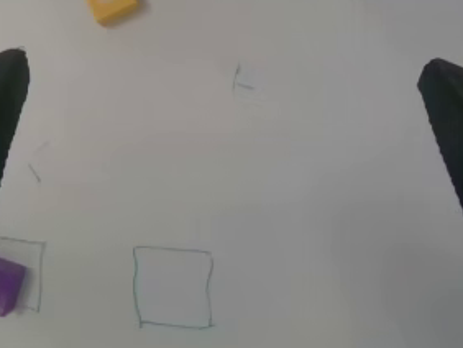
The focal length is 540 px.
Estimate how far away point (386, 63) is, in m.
0.335
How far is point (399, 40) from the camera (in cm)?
33.5
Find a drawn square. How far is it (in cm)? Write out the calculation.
Pixel: (173, 270)
Edge pixels: (173, 248), (173, 325)
Size in pixels = 325 − 248 = 77 px
Physical size ≈ 4.7 cm
Depth = focal length × physical size ÷ size in pixels = 540 × 4.7 ÷ 77 = 33.0 cm
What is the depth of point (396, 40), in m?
0.335
